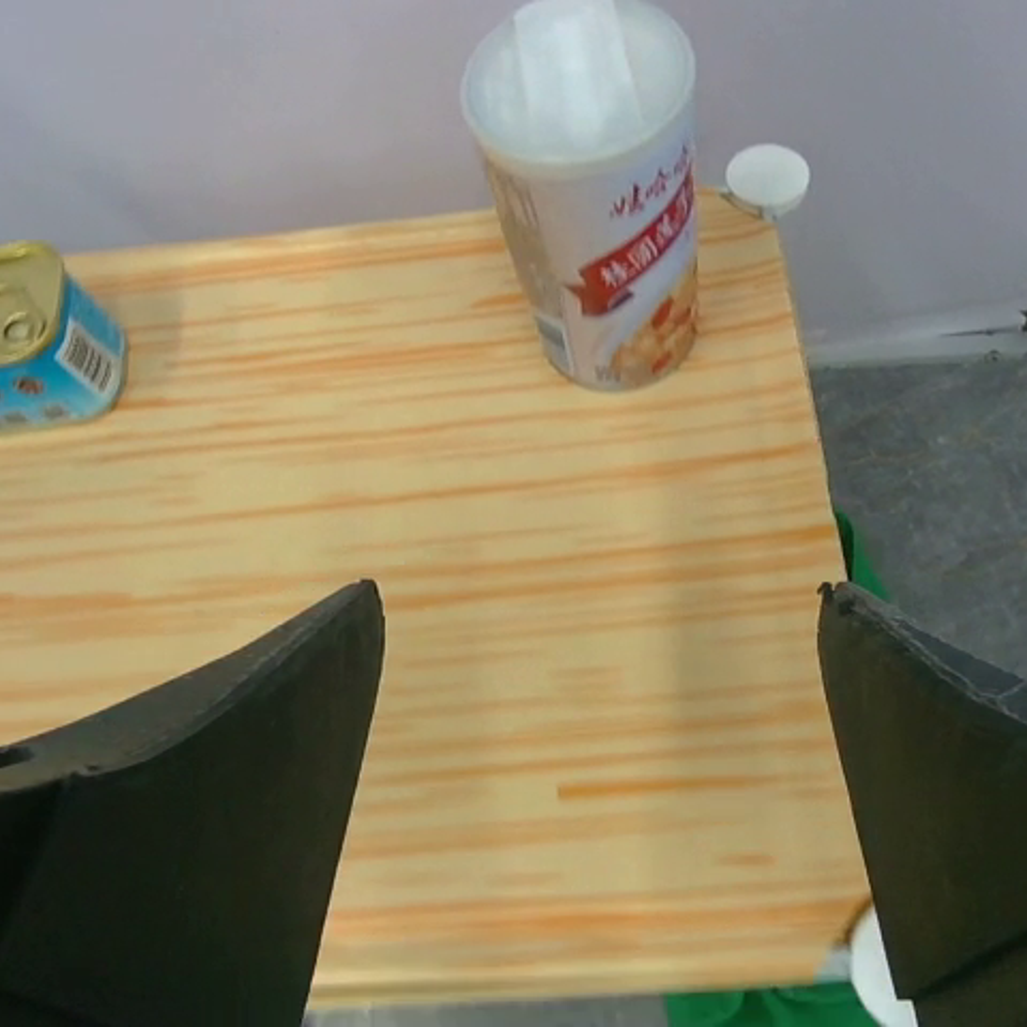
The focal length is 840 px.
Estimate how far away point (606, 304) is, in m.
0.275
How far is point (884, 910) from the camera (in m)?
0.115
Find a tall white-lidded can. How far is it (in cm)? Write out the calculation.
Pixel: (587, 206)
Opposite edges: (493, 198), (694, 192)
Size in pixels = sqrt((694 - 493)^2 + (198 - 192)^2) = 201 px
Real size ≈ 6.1 cm
Depth = focal length * real size / size in pixels = 840 * 6.1 / 201 = 25.5 cm
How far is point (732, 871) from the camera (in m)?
0.250
